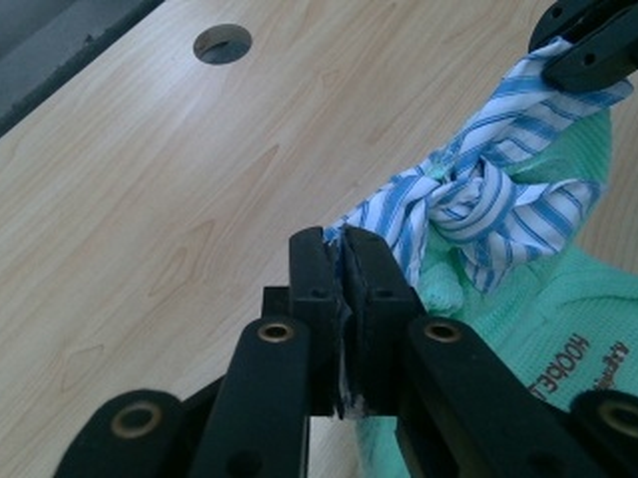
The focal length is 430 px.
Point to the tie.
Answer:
(369,226)

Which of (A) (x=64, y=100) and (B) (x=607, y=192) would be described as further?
(A) (x=64, y=100)

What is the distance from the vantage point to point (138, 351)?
0.779ft

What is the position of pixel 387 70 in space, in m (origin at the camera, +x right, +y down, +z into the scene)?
(0.051, -0.127, 0.330)

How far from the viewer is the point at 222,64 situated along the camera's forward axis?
34.1cm

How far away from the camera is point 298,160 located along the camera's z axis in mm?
295

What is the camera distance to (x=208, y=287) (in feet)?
0.835

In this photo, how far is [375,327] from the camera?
2.95 inches

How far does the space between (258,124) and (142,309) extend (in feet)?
0.495

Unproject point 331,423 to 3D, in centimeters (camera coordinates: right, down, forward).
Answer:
(0.6, 9.4, 22.0)

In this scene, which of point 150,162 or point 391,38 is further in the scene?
point 391,38

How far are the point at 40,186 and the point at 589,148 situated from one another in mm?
317

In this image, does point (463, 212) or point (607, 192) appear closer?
point (463, 212)

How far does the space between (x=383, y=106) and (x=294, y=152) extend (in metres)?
0.075

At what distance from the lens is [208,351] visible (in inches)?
9.34

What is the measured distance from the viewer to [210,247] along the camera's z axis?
26.6 cm

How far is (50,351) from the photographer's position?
0.238 m

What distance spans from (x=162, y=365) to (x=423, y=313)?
7.81 inches
